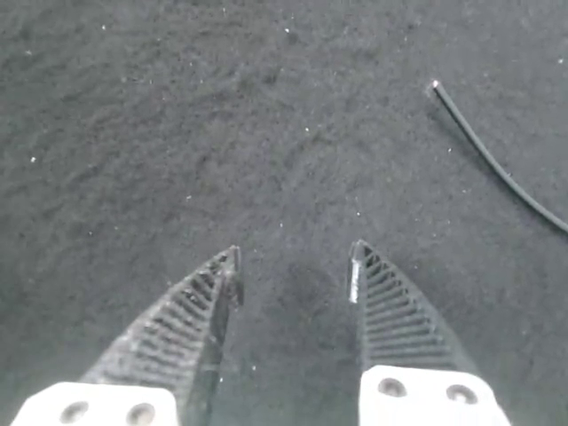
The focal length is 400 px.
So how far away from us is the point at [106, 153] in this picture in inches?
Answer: 6.2
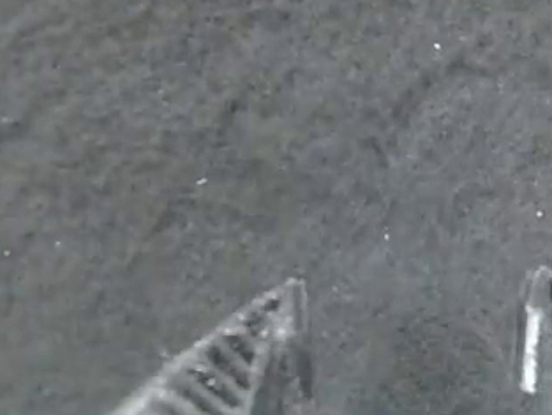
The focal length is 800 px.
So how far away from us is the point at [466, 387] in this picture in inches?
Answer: 5.8
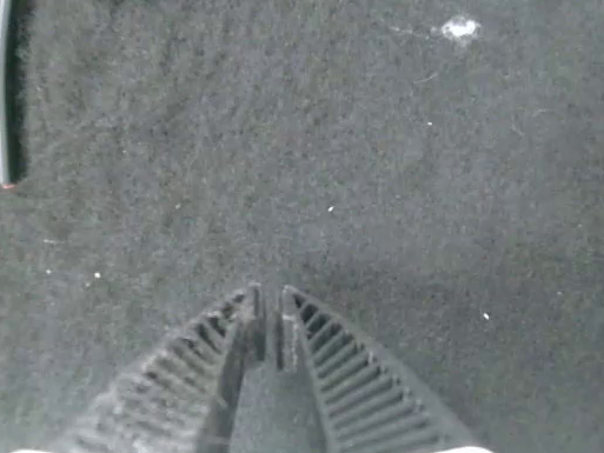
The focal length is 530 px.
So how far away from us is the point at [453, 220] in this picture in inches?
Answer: 5.2
